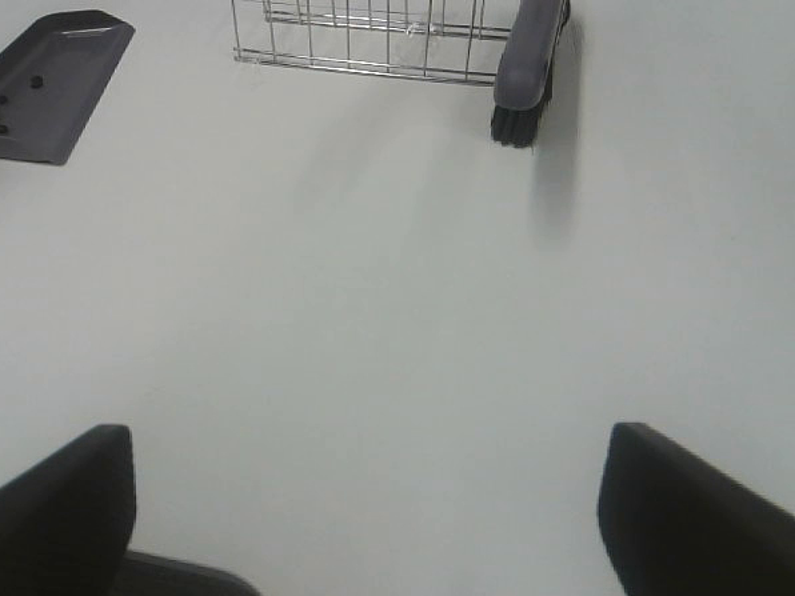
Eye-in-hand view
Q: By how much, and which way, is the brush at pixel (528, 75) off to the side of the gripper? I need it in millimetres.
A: 92 millimetres right
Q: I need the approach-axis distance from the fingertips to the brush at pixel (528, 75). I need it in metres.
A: 0.276 metres
